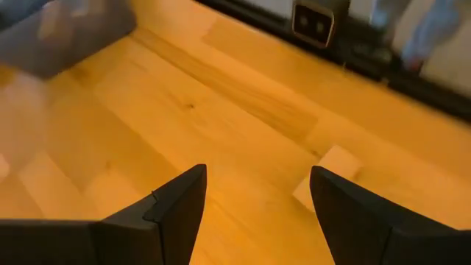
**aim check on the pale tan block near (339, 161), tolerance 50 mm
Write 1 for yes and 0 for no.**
0

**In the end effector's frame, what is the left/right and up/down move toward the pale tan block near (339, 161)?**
right: 90 mm and down: 49 mm

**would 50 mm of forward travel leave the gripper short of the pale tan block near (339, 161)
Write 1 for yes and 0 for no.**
1

